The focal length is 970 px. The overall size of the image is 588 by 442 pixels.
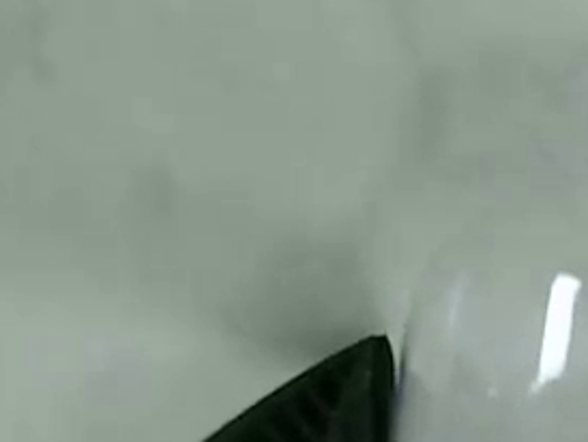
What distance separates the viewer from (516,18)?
111mm

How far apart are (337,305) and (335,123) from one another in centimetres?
2.6

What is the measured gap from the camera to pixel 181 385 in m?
0.133

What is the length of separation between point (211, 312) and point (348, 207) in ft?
0.076

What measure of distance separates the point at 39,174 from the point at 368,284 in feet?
0.140

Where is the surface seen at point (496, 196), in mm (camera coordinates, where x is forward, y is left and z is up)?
(123, -26, 3)

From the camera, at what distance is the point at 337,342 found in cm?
13.3

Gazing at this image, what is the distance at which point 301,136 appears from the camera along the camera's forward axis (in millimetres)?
117

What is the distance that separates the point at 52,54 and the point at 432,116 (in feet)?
0.145

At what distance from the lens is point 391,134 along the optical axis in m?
0.117

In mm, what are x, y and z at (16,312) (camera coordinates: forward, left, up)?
(130, 35, -12)

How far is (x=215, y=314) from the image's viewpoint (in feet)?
0.422

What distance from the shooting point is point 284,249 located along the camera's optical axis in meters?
0.124

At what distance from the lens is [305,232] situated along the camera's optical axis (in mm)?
123

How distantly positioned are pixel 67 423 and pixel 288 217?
0.142 ft

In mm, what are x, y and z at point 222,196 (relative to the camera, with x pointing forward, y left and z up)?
(121, 9, 3)

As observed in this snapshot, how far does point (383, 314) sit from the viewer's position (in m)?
0.132
